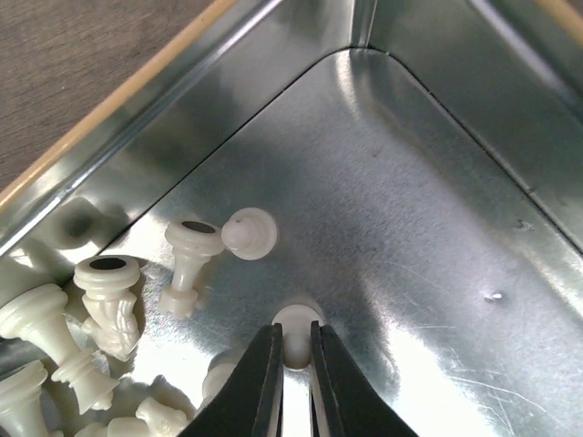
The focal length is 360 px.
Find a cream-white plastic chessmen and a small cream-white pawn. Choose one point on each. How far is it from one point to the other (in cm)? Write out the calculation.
Cream-white plastic chessmen: pixel (33, 318), depth ≈ 10.2 cm
Small cream-white pawn: pixel (250, 232), depth ≈ 9.4 cm
Gap across the image ≈ 6.9 cm
Depth gap = 10.2 - 9.4 = 0.8 cm
Total distance = √(gap across the image² + depth gap²) = √(6.9² + 0.8²) = 6.9 cm
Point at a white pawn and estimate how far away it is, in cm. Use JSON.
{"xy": [195, 240], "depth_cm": 9.8}
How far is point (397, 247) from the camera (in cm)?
10.8
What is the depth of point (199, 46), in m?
0.07
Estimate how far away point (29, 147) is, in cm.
12.8
